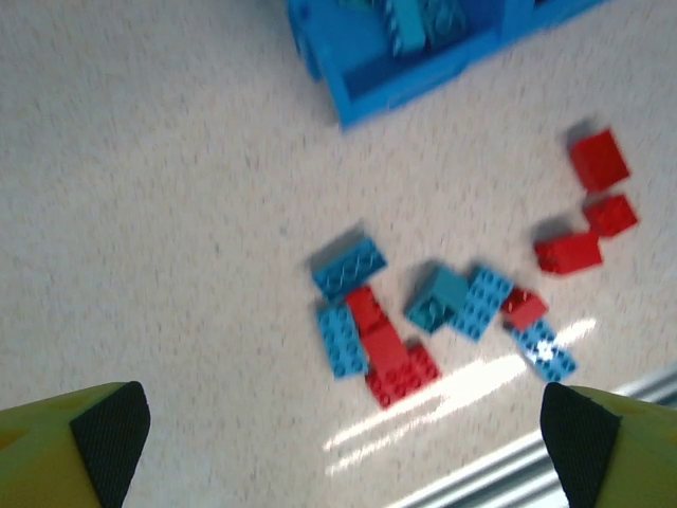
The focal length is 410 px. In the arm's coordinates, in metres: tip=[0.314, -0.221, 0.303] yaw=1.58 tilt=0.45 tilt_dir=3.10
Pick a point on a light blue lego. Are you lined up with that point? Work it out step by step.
Light blue lego: at (490, 288)
Spot straight below the gripper: (339, 285)
Offset right in the image ≈ 0.135 m
Offset up in the image ≈ -0.003 m
Image right, in the arm's axes = (cos(yaw), sin(yaw)) = (cos(1.58), sin(1.58)) = (-0.009, 1.000)
Image up, in the arm's axes = (-sin(yaw), cos(yaw)) = (-1.000, -0.009)
Move = offset right × image right + offset up × image up = 0.135 × (-0.009, 1.000) + (-0.003) × (-1.000, -0.009) = (0.002, 0.135) m
Goal = tip + move = (0.314, -0.221) + (0.002, 0.135) = (0.316, -0.086) m
Distance to move = √(0.002² + 0.135²) = 0.135 m
Lined up (within 0.02 m)? 0.135 ≥ 0.02, so no
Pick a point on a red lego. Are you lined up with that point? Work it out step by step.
Red lego: at (598, 161)
Spot straight below the gripper: (339, 285)
Offset right in the image ≈ 0.226 m
Offset up in the image ≈ 0.108 m
Image right, in the arm's axes = (cos(yaw), sin(yaw)) = (cos(1.58), sin(1.58)) = (-0.009, 1.000)
Image up, in the arm's axes = (-sin(yaw), cos(yaw)) = (-1.000, -0.009)
Move = offset right × image right + offset up × image up = 0.226 × (-0.009, 1.000) + 0.108 × (-1.000, -0.009) = (-0.110, 0.225) m
Goal = tip + move = (0.314, -0.221) + (-0.110, 0.225) = (0.204, 0.004) m
Distance to move = √((-0.110)² + 0.225²) = 0.250 m
Lined up (within 0.02 m)? 0.250 ≥ 0.02, so no
